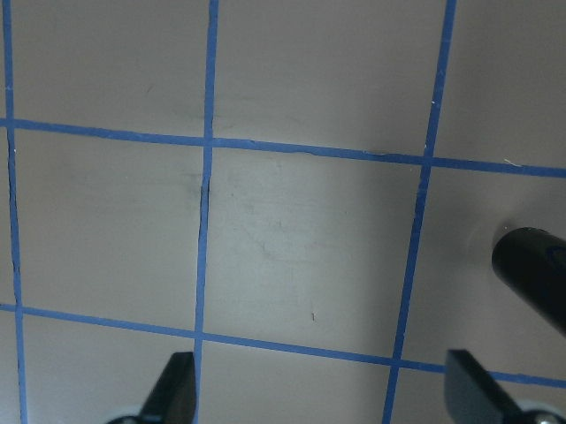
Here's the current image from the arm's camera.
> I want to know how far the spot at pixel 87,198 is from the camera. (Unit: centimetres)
48.7
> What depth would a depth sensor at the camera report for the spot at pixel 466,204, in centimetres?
44.0
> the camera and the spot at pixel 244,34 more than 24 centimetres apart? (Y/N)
Y.
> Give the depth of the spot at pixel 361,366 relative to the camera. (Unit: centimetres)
48.9
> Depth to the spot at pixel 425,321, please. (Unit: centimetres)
47.0
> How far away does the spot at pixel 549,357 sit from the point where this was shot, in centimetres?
46.1
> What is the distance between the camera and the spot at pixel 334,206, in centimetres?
45.7
